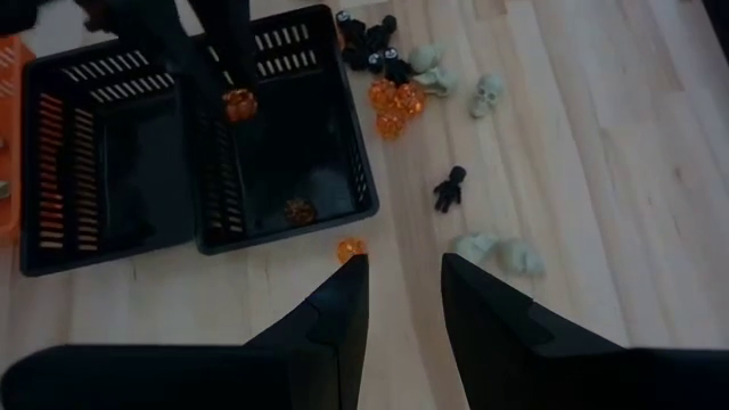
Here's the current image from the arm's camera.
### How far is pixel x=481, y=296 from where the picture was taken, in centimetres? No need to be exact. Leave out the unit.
8

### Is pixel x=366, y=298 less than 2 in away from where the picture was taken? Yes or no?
no

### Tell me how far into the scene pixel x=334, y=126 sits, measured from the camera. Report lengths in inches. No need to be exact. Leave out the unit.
12

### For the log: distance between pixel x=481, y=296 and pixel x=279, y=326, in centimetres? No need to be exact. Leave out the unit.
4

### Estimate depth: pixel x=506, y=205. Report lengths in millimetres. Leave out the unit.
273

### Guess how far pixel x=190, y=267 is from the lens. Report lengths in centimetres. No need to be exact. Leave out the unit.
27

